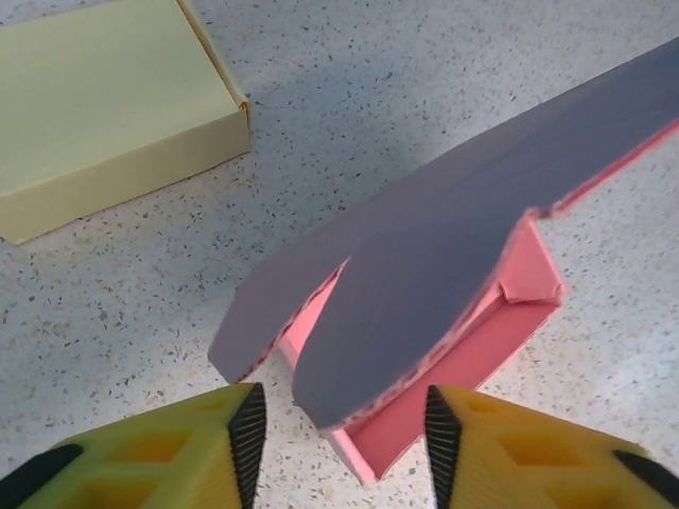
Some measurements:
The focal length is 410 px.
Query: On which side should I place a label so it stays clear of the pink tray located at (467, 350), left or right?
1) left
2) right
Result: 1
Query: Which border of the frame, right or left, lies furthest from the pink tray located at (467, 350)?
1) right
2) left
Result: 2
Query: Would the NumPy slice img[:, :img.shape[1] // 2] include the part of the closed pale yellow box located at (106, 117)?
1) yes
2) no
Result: 1
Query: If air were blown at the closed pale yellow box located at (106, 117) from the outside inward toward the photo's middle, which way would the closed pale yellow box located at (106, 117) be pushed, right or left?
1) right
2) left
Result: 1
